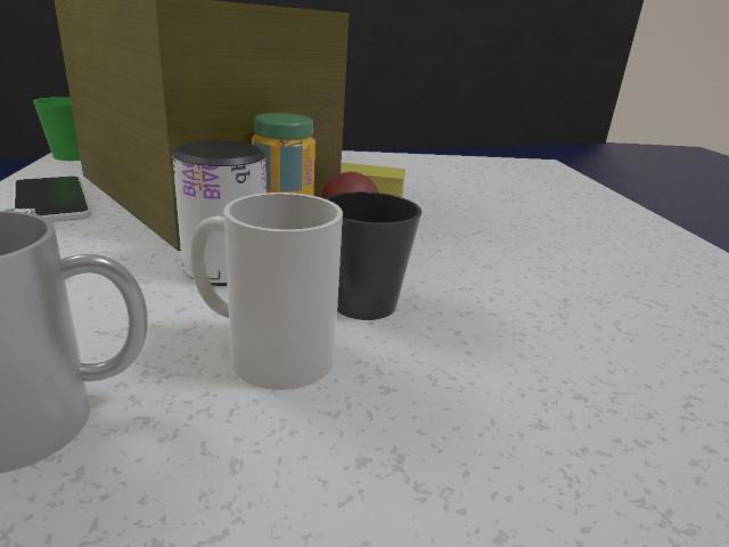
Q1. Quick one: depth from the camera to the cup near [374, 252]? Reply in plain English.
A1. Somewhere near 381 millimeters.

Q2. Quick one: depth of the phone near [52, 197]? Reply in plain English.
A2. Somewhere near 595 millimeters.

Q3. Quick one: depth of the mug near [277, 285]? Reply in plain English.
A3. Somewhere near 299 millimeters.

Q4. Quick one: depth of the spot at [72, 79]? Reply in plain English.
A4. Somewhere near 636 millimeters.

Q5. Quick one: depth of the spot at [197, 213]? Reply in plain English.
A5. Somewhere near 419 millimeters.

